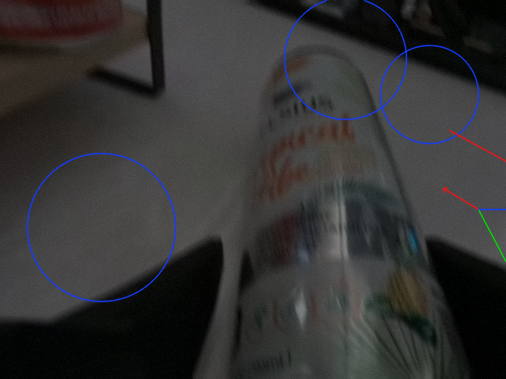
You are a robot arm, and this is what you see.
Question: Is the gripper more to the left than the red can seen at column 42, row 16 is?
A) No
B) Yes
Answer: A

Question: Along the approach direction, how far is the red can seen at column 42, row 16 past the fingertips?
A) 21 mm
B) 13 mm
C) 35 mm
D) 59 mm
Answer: C

